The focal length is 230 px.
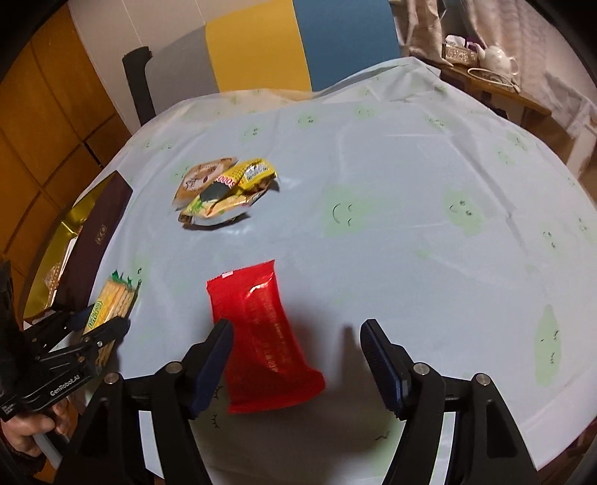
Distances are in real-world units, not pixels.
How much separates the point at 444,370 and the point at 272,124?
0.396m

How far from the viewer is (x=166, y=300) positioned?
185 mm

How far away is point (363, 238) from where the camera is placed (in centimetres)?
18.3

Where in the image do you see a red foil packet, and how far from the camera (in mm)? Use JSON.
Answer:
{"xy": [261, 328], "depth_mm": 146}

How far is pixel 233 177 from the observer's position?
0.212 meters

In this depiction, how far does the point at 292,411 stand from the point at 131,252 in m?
0.256

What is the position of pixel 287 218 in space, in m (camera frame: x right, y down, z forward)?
(-0.009, -0.039, 0.212)

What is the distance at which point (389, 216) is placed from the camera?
0.191m

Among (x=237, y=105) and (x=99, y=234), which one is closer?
(x=99, y=234)

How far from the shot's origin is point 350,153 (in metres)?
0.252

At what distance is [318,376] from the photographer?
0.128 m

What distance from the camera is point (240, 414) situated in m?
0.122

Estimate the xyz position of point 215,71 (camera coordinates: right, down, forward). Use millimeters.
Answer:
(-329, -770, 655)

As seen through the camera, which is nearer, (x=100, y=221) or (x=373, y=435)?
(x=373, y=435)

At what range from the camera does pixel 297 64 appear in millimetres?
628

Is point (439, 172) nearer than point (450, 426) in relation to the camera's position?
No

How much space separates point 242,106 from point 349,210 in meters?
0.786

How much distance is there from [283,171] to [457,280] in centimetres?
21.4
